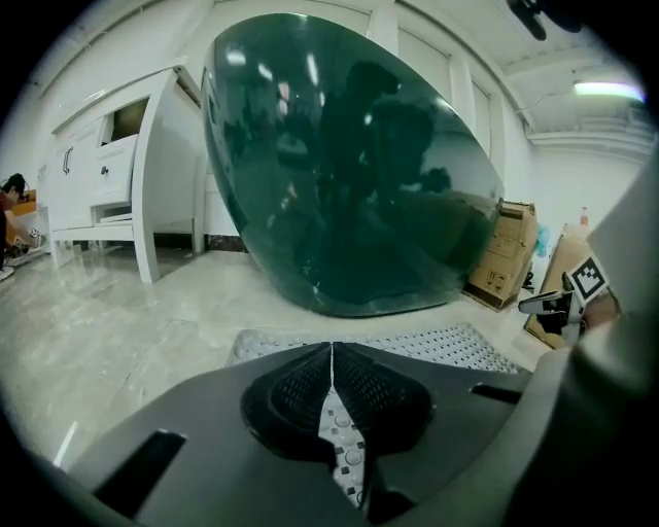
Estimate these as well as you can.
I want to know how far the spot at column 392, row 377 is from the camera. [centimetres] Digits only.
6.2
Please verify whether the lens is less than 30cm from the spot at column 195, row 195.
No
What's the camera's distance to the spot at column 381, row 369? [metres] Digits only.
0.068
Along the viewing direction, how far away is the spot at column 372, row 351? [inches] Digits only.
3.5
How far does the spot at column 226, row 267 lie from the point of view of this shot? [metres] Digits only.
0.599
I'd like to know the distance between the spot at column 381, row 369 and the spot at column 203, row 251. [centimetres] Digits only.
99.1
